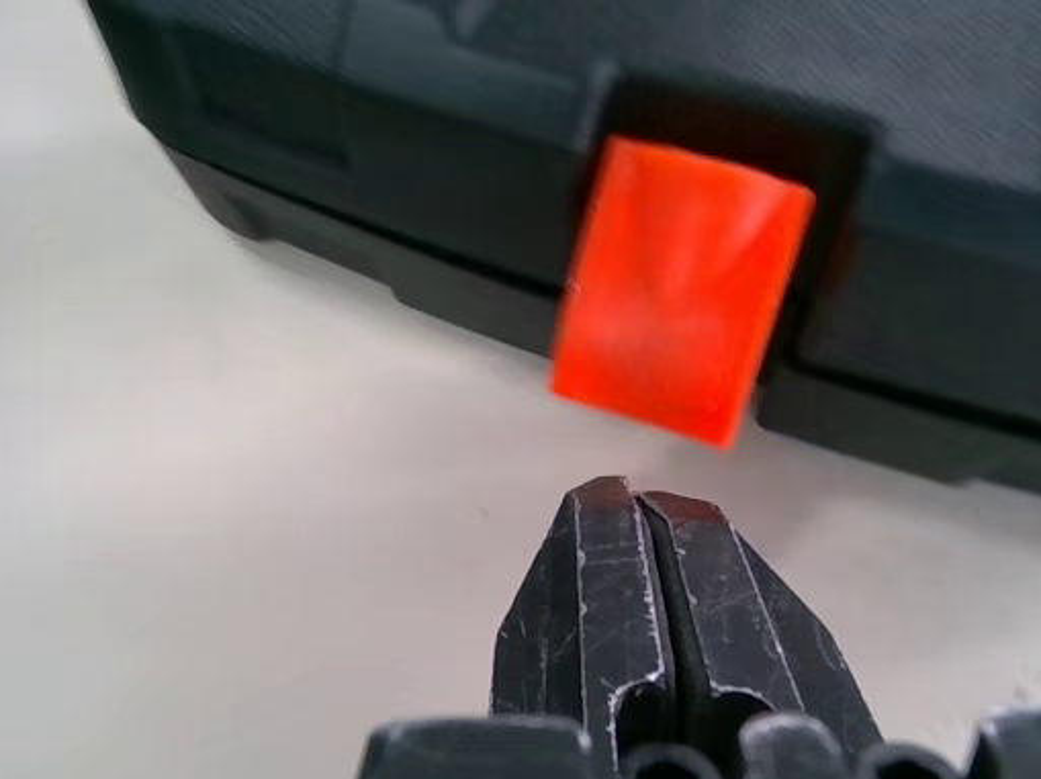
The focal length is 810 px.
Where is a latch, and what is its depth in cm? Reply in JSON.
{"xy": [682, 287], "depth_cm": 10.9}
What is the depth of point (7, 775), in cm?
12.9
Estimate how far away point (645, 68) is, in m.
0.11
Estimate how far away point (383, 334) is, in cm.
16.8
